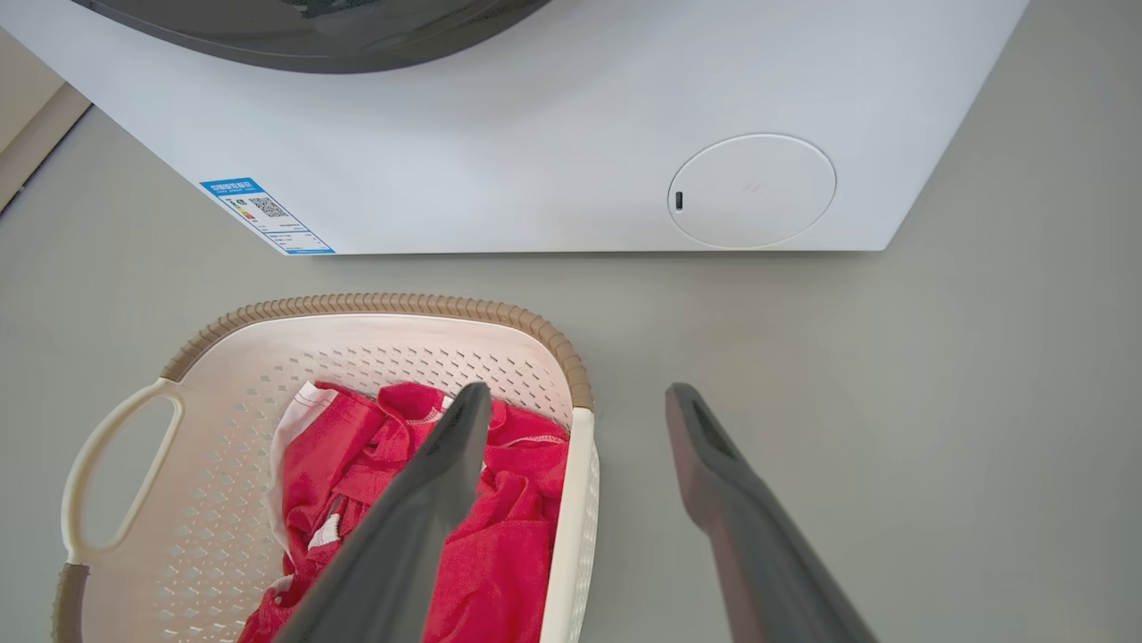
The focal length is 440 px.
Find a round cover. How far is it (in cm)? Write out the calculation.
Location: (752, 189)
Edges: (668, 191), (834, 191)
Span in pixels = 834 - 668 = 166 px
Physical span ≈ 9.9 cm
Depth = focal length × physical span / span in pixels = 440 × 9.9 / 166 = 26.2 cm
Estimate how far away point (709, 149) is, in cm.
25.1
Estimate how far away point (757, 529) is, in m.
0.070
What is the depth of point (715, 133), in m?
0.241
